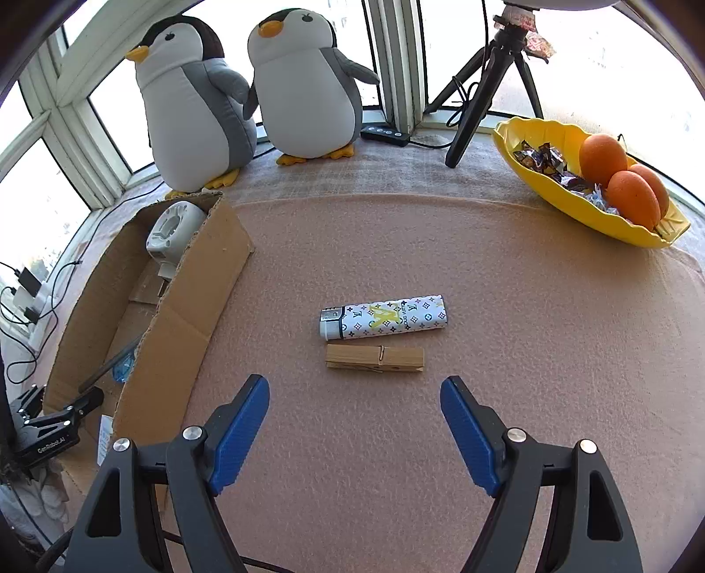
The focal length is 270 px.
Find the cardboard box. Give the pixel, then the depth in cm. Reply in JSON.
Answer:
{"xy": [184, 308], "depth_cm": 15.7}

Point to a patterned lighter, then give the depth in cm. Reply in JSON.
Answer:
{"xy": [382, 316], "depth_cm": 16.8}

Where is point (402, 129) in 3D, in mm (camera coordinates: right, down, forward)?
(66, -238, 305)

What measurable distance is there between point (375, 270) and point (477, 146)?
24.7 centimetres

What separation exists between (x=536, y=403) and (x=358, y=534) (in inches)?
5.09

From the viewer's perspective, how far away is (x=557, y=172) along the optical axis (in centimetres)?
19.9

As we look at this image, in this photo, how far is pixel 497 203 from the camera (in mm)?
218

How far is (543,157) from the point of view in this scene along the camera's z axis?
20.2 centimetres

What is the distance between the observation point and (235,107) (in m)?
0.264

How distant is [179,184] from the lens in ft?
1.030

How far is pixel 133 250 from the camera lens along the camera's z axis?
23.3 centimetres

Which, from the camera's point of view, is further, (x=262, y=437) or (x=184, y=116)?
(x=184, y=116)

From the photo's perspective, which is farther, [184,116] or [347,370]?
[184,116]

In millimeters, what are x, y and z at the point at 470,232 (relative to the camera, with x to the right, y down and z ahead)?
(97, -62, 205)

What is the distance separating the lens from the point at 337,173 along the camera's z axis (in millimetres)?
282

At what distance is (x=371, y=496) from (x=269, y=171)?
1.197ft

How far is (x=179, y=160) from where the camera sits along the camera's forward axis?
0.281m

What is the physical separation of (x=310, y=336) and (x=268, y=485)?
0.102 meters

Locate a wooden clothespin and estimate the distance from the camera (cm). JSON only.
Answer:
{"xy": [374, 357], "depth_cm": 15.4}
